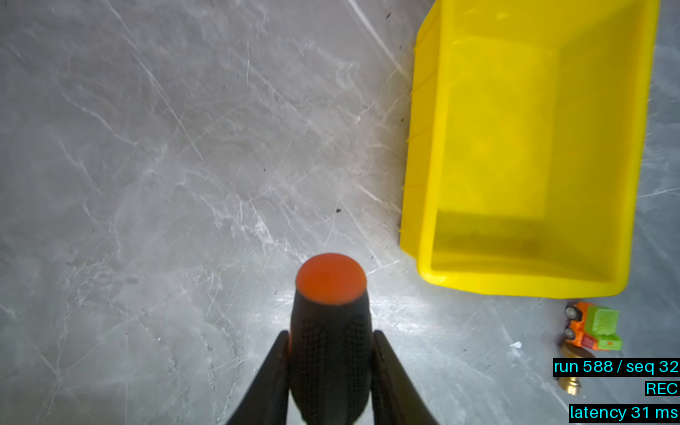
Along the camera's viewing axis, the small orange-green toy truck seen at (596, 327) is 25.7 cm out.
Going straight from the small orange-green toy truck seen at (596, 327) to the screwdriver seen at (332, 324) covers 35.2 cm.
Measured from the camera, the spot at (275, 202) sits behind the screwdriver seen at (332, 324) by 18.1 cm.
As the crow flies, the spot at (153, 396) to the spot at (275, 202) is 21.4 cm.
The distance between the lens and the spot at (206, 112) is 24.2 cm.
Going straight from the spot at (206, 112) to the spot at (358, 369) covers 26.0 cm.
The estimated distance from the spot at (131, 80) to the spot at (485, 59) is 36.8 cm.
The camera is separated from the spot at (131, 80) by 23.5 cm.
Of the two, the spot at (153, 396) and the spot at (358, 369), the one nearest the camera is the spot at (358, 369).
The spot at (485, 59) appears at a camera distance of 25.9 cm.
